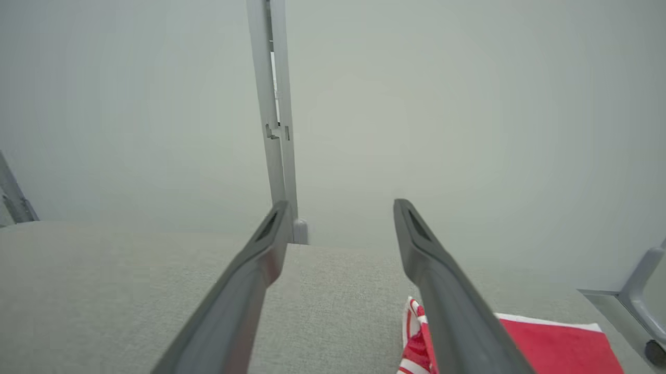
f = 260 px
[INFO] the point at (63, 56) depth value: 64.1cm.
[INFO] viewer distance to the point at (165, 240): 43.6cm.
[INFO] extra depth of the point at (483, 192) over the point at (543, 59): 12.7cm.
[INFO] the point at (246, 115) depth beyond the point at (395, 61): 10.8cm.
